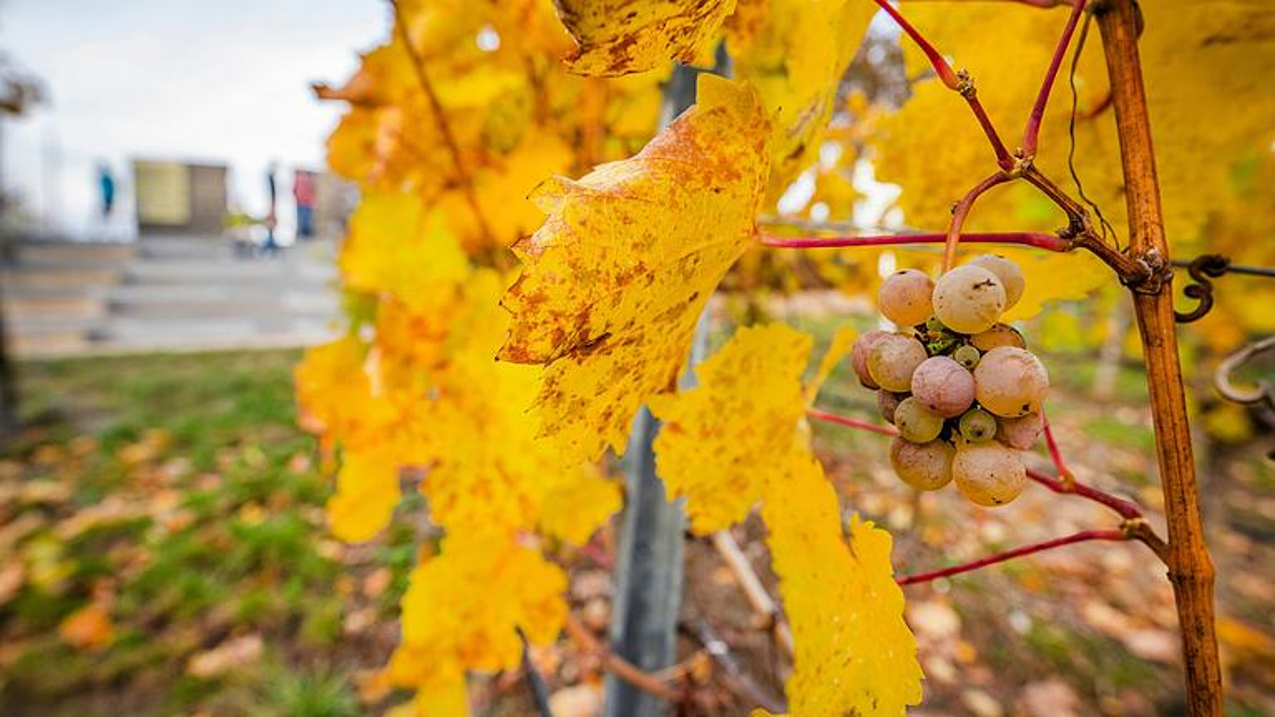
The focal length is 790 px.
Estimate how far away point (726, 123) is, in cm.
17.8
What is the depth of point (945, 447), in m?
0.181
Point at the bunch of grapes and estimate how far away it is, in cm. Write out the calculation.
Location: (955, 380)
Opposite edges: (938, 278), (978, 503)
Size in the image = sqrt((978 - 938)^2 + (503 - 278)^2) = 229 px
Actual size: about 5.1 cm
Distance = focal length * actual size / size in the image = 790 * 5.1 / 229 = 17.6 cm
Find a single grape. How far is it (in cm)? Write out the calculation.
Location: (968, 299)
Opposite edges: (935, 301), (1003, 297)
Size in the image = sqrt((1003 - 935)^2 + (301 - 297)^2) = 68 px
Actual size: about 1.4 cm
Distance = focal length * actual size / size in the image = 790 * 1.4 / 68 = 16.3 cm
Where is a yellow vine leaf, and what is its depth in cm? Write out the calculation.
Location: (633, 264)
Opposite edges: (543, 427), (742, 85)
Size in the image = sqrt((742 - 543)^2 + (427 - 85)^2) = 396 px
Actual size: about 8.5 cm
Distance = focal length * actual size / size in the image = 790 * 8.5 / 396 = 17.0 cm
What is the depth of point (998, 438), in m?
0.179
